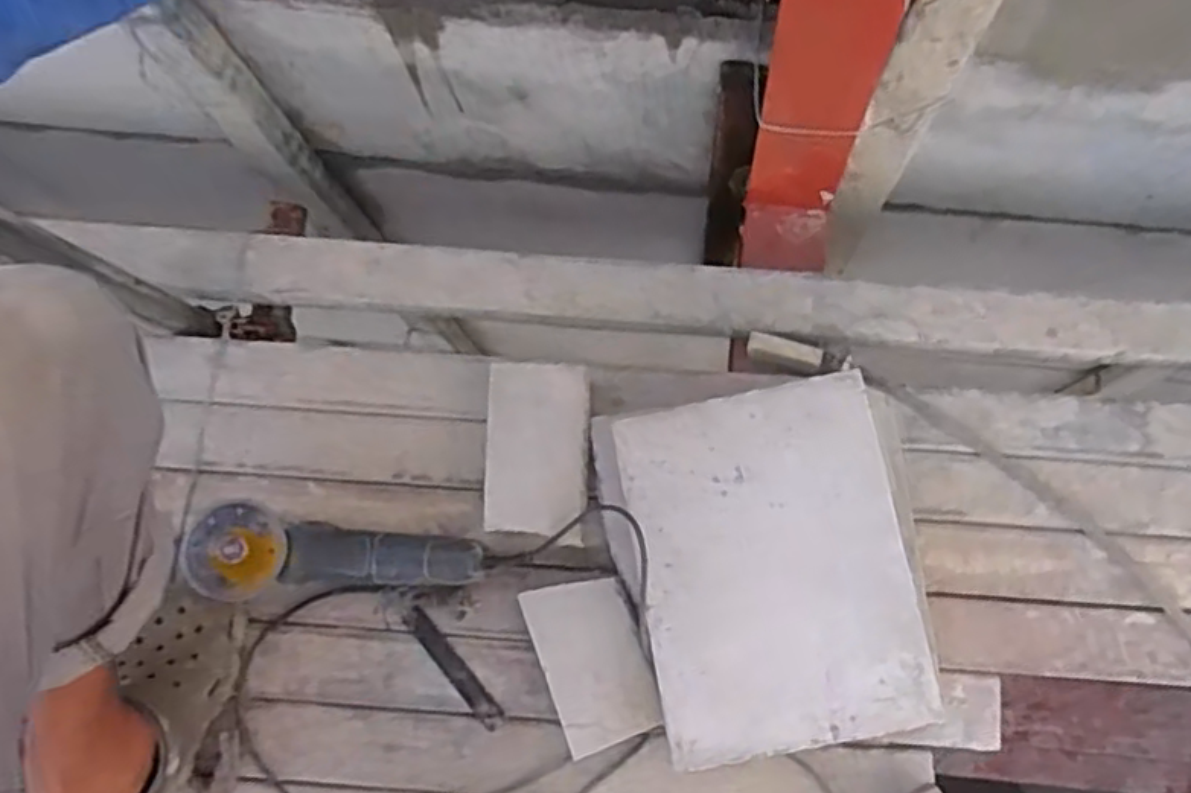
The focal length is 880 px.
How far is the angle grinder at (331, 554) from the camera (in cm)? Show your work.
Edges: (180, 551), (485, 551)
Real size ≈ 32.0 cm
Apparent size = 485 − 180 = 305 px
Depth = focal length × real size ÷ apparent size = 880 × 32.0 ÷ 305 = 92.3 cm
